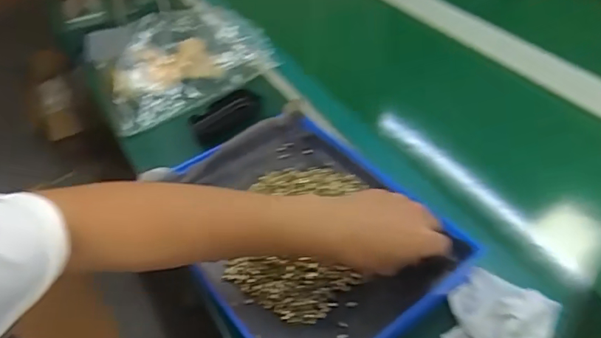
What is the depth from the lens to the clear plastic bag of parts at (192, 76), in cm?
77.1
